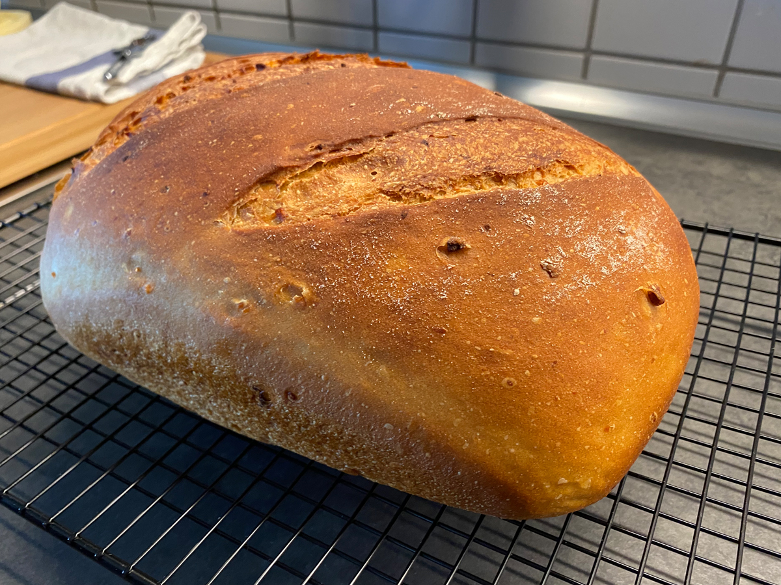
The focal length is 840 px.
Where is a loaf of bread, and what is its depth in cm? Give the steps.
Pixel: (383, 277)
Endpoints: (59, 188), (683, 361)
Apparent span = sqrt((683 - 59)**2 + (361 - 188)**2) = 648 px
Actual span ~ 25.0 cm
Distance from the camera = focal length * actual span / apparent span = 840 * 25.0 / 648 = 32.4 cm
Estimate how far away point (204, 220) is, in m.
0.333
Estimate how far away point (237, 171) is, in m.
0.338
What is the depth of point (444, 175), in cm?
33.2
